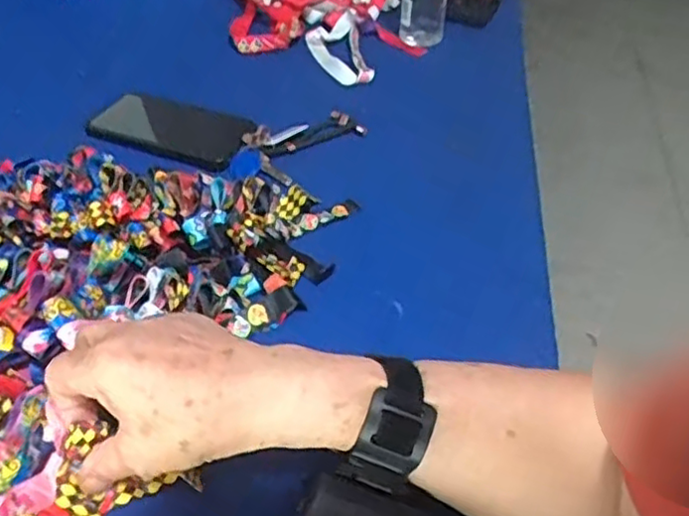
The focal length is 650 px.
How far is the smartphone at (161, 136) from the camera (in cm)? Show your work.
Opposite edges: (104, 108), (240, 147)
Actual size across the view ~ 14.6 cm
Size in pixels = sqrt((240 - 104)**2 + (147 - 108)**2) = 141 px
Depth = focal length * actual size / size in pixels = 650 * 14.6 / 141 = 67.3 cm
